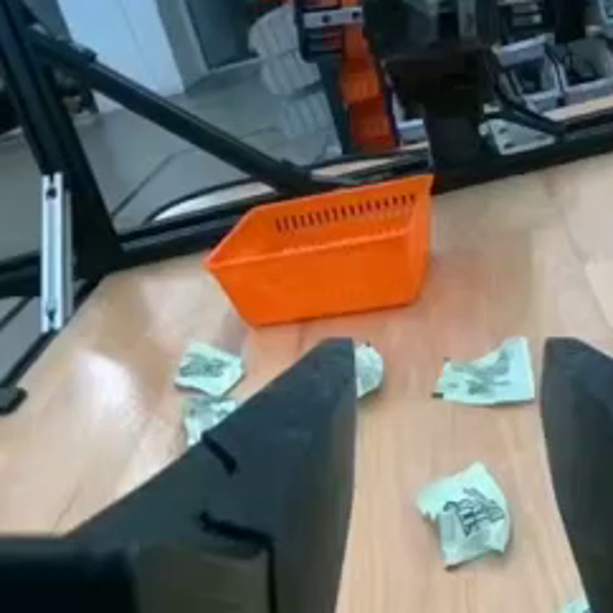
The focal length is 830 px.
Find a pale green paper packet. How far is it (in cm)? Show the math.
Position in the image: (459, 502)
Opposite edges: (439, 530), (506, 498)
Apparent span = sqrt((506 - 439)**2 + (530 - 498)**2) = 74 px
Real span ~ 3.1 cm
Distance from the camera = focal length * real span / apparent span = 830 * 3.1 / 74 = 34.8 cm
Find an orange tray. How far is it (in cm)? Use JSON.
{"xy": [320, 254], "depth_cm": 53.9}
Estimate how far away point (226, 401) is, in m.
0.497
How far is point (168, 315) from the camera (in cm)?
65.1
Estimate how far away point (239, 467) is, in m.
0.069
